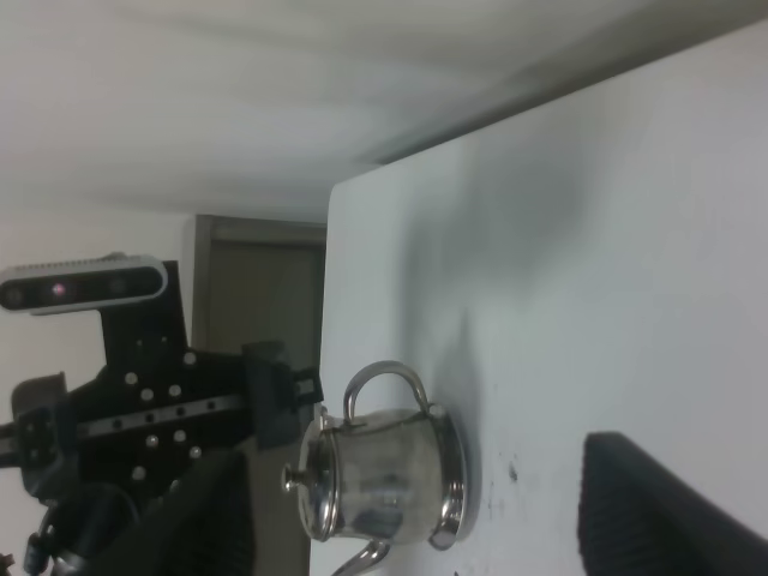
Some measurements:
Measured at the fingertips, my distance to the teapot at pixel (387, 474) is 35 centimeters.
